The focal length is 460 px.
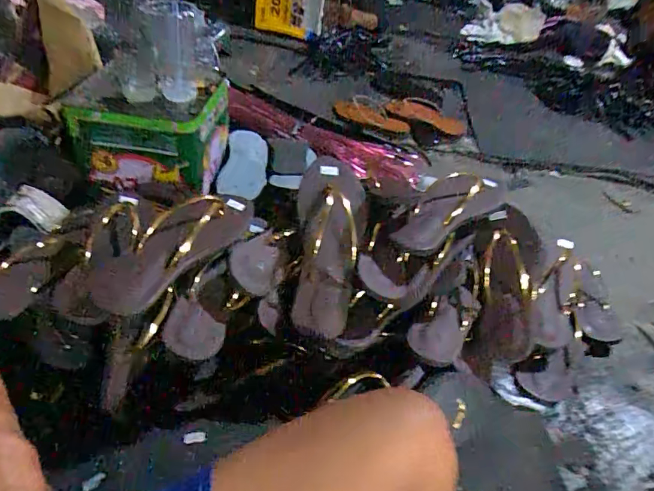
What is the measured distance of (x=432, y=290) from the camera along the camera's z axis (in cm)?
65.3

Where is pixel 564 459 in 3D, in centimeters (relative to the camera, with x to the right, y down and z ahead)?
(32.3, 29.1, 62.4)

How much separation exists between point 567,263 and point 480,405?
0.993ft

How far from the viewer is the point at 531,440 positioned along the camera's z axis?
629mm

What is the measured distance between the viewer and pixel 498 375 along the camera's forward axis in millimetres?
685

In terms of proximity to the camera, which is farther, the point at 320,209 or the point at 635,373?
the point at 635,373

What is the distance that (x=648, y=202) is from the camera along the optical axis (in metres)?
1.14

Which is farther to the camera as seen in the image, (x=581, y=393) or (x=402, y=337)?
(x=581, y=393)

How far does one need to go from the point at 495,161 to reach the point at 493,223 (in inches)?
22.04

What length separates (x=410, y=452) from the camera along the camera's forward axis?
1.288ft

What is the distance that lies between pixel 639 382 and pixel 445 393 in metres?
0.36

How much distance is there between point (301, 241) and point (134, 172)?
0.36 meters

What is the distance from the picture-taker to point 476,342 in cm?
66.5

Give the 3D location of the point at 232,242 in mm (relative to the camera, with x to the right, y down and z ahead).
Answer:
(-126, -4, 611)

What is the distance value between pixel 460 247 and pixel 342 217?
180 mm

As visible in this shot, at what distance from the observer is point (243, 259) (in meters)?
0.61

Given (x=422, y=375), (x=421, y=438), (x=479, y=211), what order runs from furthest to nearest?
(x=479, y=211)
(x=422, y=375)
(x=421, y=438)

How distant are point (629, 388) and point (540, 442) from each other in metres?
0.21

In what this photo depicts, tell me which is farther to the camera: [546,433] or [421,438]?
[546,433]

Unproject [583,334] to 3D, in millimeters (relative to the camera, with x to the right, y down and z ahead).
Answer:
(434, 150, 776)

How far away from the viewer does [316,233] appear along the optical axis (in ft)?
2.06

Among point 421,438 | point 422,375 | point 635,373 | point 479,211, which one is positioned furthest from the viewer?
point 635,373

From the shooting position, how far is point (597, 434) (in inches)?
26.04
